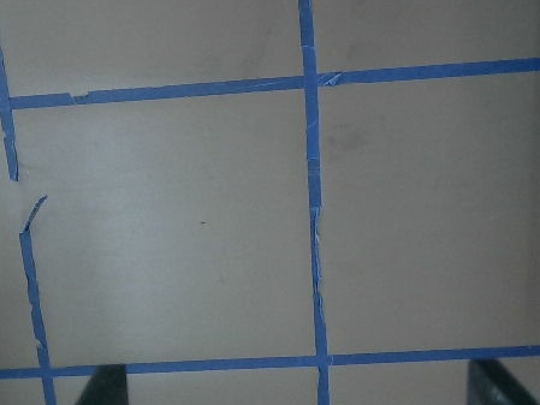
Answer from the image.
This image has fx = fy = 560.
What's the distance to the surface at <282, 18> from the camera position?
~0.418m

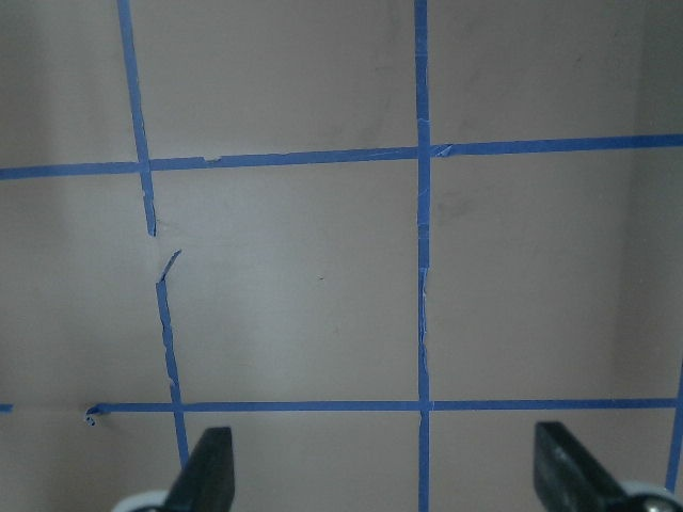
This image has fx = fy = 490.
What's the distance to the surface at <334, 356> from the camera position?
~0.474m

